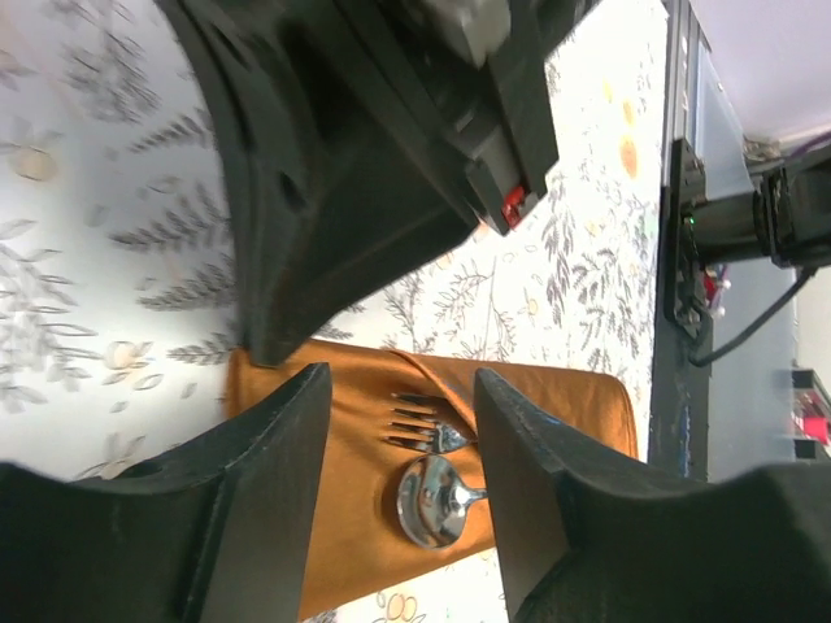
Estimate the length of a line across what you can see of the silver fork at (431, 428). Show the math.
True span ≈ 2.2 cm
Edges: (427, 451), (438, 397)
Span in pixels = sqrt((438 - 427)^2 + (451 - 397)^2) = 55 px
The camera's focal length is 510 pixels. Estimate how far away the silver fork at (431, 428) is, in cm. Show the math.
Distance from the camera = focal length * true span / span in pixels = 510 * 2.2 / 55 = 20.4 cm
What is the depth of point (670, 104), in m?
0.506
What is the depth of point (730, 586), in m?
0.038
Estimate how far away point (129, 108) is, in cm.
15.3
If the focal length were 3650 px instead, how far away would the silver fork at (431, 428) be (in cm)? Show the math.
Distance from the camera = focal length * true span / span in pixels = 3650 * 2.2 / 55 = 146.0 cm
